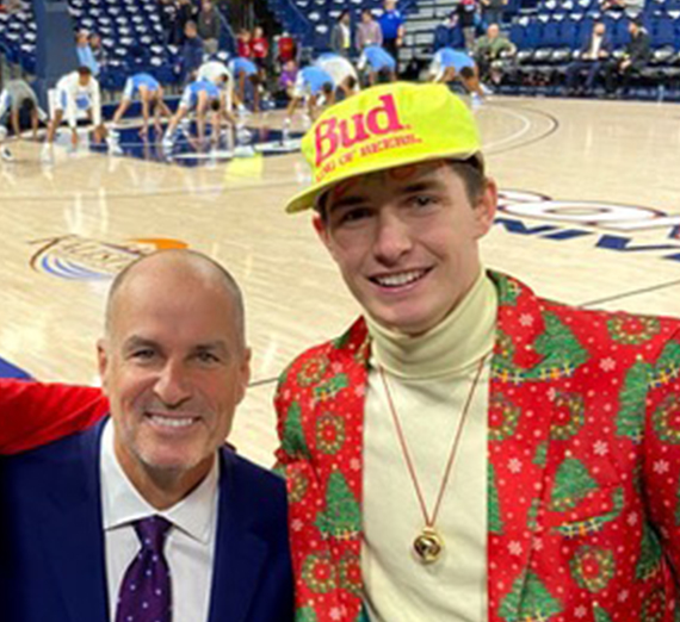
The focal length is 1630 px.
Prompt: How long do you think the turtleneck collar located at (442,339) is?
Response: 0.4 feet

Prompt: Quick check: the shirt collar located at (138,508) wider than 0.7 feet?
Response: no

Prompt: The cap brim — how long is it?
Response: 0.7 feet

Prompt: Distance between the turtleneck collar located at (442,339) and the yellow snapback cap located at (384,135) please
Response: 0.7 feet

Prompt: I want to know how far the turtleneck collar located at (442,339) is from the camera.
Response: 5.3 feet

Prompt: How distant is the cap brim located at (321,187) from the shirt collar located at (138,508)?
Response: 1.3 feet

